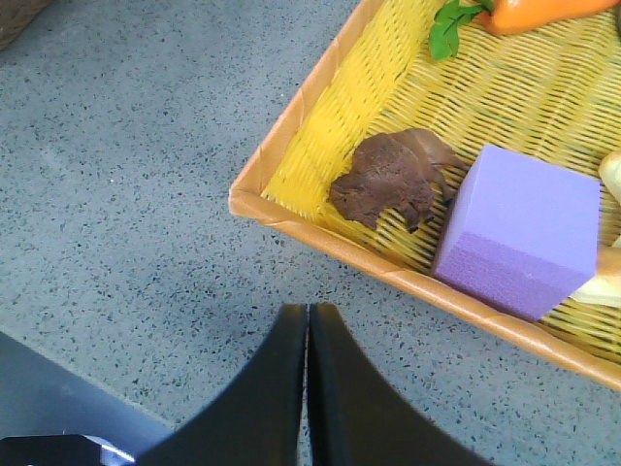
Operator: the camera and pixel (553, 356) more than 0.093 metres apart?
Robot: Yes.
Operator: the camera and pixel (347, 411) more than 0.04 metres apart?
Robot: Yes.
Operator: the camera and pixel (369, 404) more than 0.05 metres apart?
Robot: Yes.
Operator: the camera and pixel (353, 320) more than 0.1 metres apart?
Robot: Yes.
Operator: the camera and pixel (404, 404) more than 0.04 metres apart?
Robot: Yes.
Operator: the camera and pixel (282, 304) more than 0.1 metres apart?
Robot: Yes.
